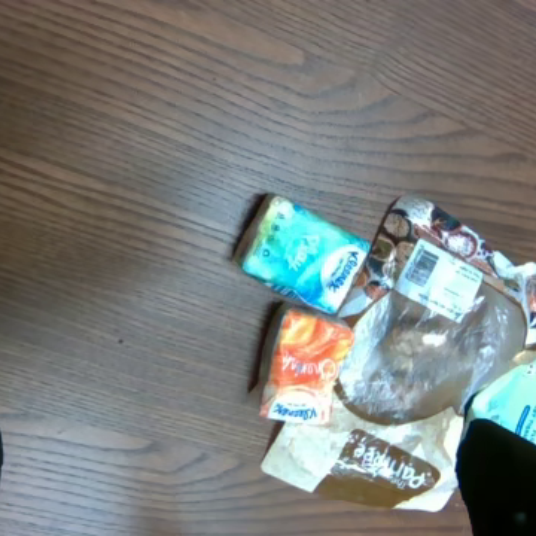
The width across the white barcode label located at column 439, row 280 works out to 49 mm.
